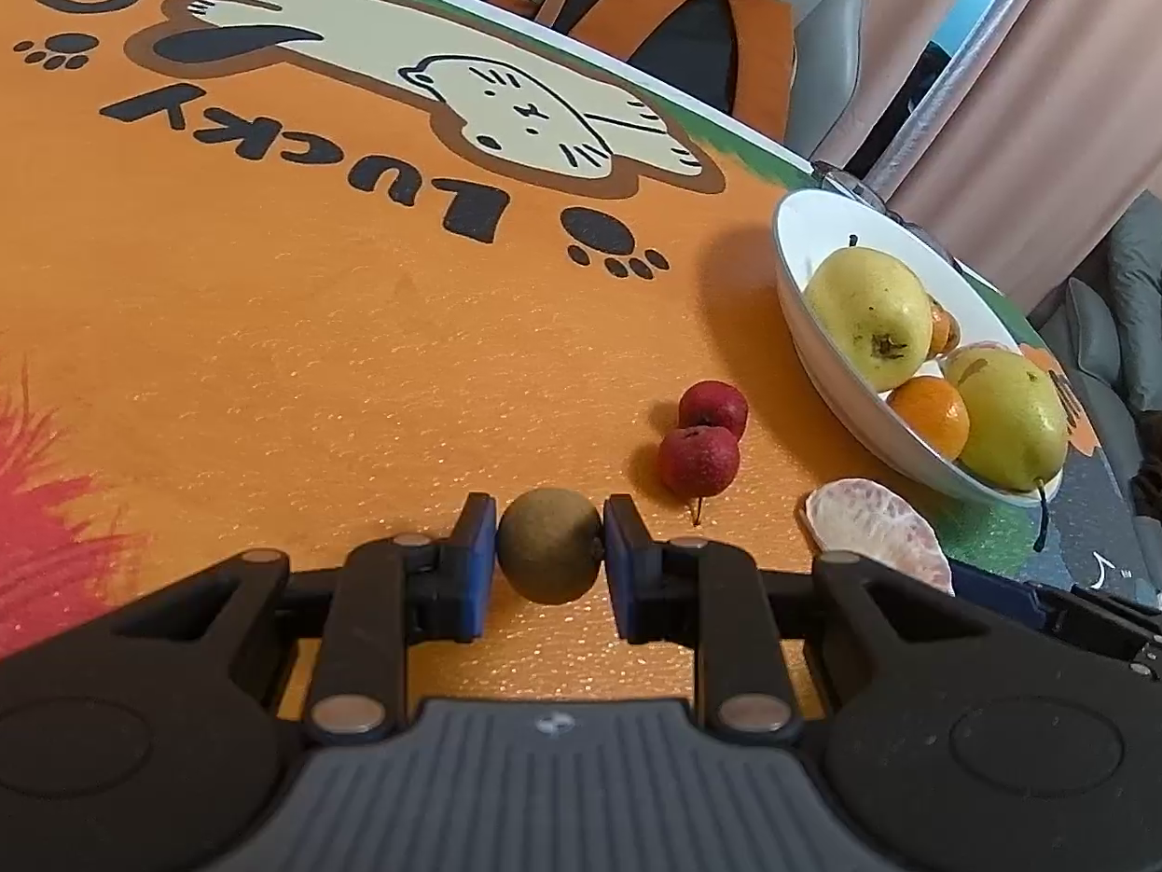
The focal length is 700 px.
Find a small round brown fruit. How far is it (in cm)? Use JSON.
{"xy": [550, 550], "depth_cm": 13.6}
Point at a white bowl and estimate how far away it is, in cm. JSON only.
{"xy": [815, 222], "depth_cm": 34.7}
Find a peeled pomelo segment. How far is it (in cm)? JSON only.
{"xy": [862, 517], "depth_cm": 22.8}
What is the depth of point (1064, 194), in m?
1.51
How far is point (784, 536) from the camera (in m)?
0.23
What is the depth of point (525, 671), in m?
0.17
